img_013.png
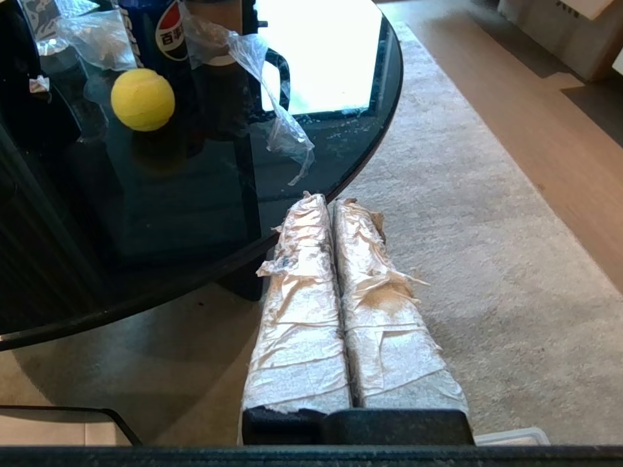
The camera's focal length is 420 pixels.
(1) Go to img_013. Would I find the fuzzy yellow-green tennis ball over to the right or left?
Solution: left
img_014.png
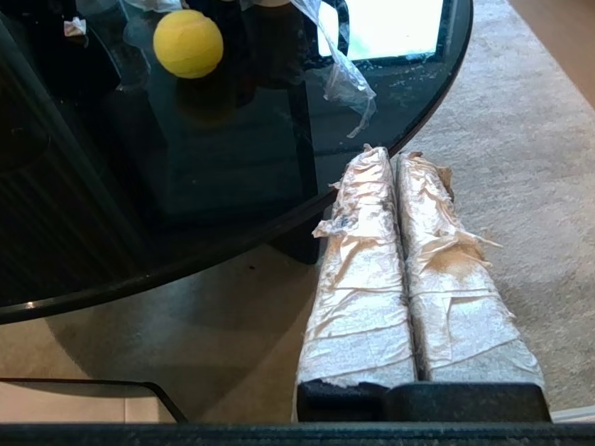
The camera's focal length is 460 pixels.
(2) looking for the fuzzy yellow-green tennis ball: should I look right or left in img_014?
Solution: left
